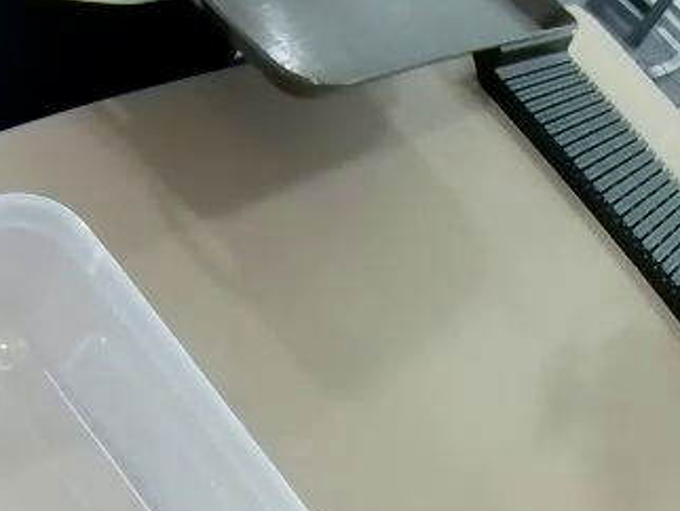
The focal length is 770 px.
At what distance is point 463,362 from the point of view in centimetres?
56.6

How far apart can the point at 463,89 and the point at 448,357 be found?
0.344m

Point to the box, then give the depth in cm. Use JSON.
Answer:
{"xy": [262, 463], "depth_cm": 32.9}

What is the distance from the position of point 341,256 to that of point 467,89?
0.314 metres

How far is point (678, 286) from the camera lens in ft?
2.422

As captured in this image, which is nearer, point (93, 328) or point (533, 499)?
point (93, 328)

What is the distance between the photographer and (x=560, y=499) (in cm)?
53.1

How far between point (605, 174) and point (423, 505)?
0.465 metres

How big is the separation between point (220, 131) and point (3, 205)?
0.876 ft

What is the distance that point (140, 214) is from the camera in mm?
511

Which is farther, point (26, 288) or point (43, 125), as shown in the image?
point (43, 125)

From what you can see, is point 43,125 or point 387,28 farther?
point 387,28

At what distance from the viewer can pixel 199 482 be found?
0.359 metres

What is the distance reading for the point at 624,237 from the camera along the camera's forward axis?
2.480ft

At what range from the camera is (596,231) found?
0.754m

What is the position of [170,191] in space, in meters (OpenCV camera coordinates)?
(-0.120, -0.047, 0.534)

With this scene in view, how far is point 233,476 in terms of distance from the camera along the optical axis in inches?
13.25

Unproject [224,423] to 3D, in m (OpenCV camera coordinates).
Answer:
(-0.052, 0.073, 0.332)
